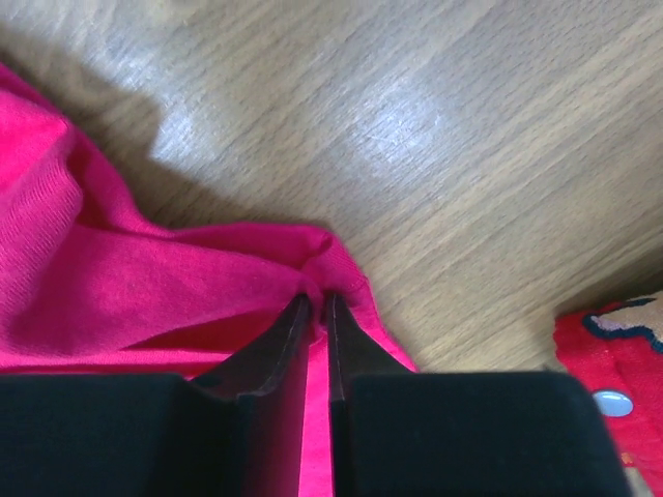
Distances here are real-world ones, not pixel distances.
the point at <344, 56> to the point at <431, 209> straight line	5.9 cm.
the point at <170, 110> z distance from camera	11.6 cm.
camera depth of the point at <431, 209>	14.4 cm.
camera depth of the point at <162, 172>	12.5 cm.
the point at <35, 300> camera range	11.4 cm.
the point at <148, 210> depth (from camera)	13.1 cm.
